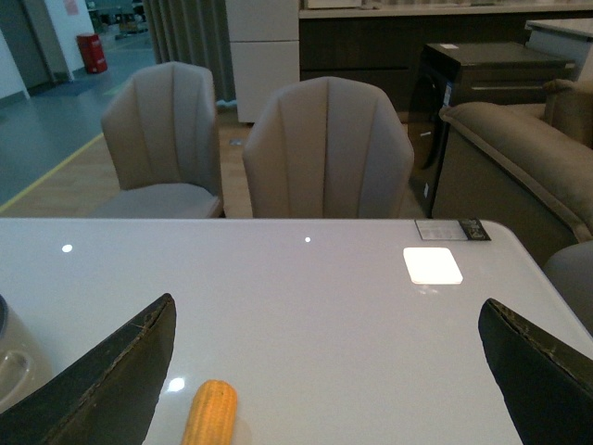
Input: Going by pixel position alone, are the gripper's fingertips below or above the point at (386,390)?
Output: above
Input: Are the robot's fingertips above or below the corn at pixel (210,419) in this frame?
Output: above
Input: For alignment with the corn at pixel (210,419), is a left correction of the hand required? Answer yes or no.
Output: yes
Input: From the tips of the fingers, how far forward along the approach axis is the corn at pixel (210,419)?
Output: roughly 151 mm
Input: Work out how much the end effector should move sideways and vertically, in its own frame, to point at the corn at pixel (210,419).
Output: 97 mm to the left, then 291 mm down
